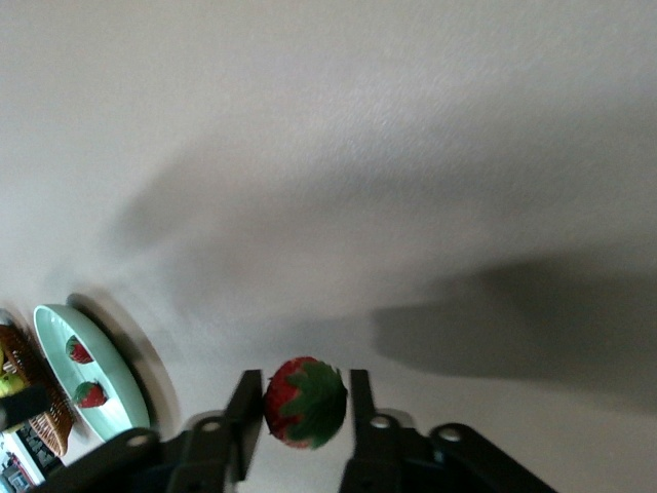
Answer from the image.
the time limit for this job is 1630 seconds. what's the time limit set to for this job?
it's set to 1630 seconds.

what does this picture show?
a black gripper with a strawberry between its fingers, with a mint-green dish of strawberries and a woven basket off to the left.

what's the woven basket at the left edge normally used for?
holding or carrying things

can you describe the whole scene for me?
a black two-fingered gripper is at the bottom of the view with a red strawberry between its fingers, over a plain pale surface with soft shadows. off to the left there's a light mint-green dish with two more strawberries in it. next to that, at the edge of the frame, is a brown woven basket with something yellow-green in it.

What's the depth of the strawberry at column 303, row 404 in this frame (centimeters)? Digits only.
13.6

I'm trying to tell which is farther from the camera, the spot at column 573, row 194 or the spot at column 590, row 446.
spot at column 590, row 446

